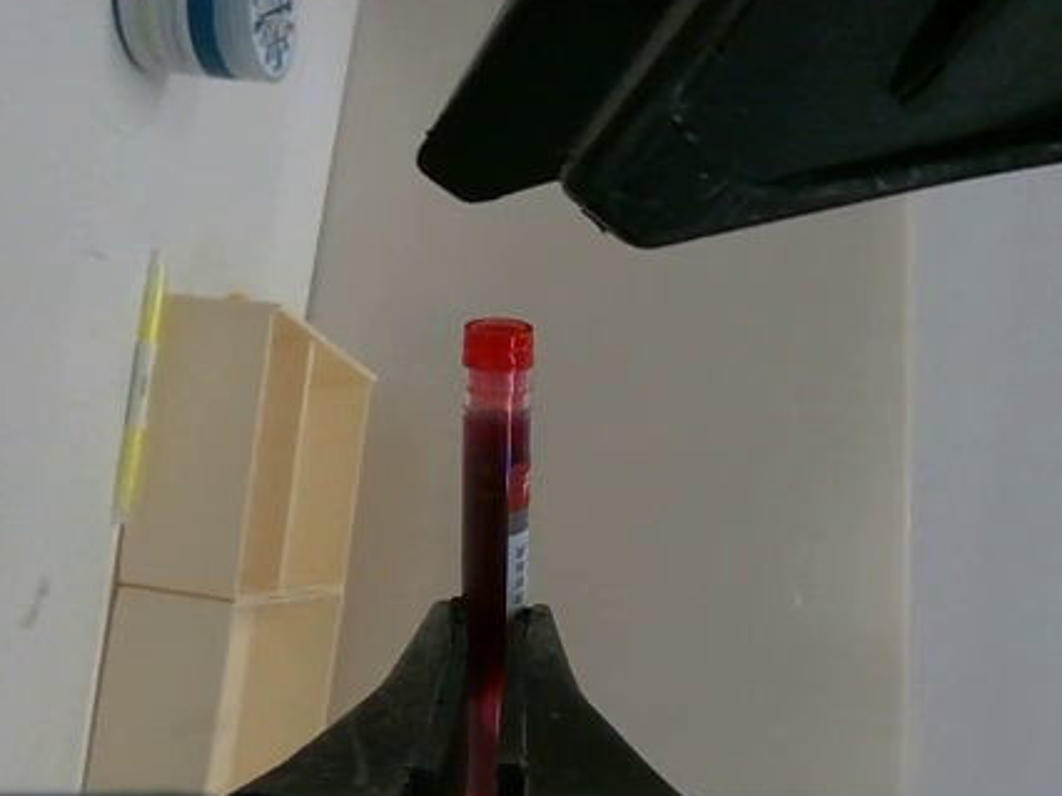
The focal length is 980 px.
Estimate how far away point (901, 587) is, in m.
0.731
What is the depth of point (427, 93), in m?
0.816
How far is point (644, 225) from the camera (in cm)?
10.3
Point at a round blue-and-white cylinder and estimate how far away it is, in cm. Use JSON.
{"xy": [205, 6], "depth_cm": 46.7}
